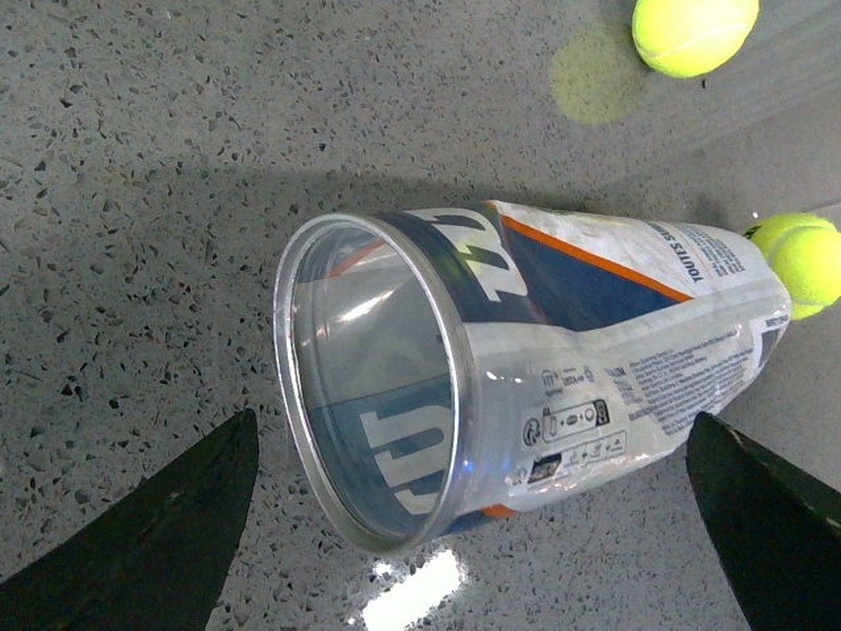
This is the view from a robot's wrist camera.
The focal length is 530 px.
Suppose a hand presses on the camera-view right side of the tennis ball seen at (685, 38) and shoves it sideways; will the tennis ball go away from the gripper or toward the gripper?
toward the gripper

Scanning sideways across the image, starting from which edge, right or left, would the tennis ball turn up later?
left

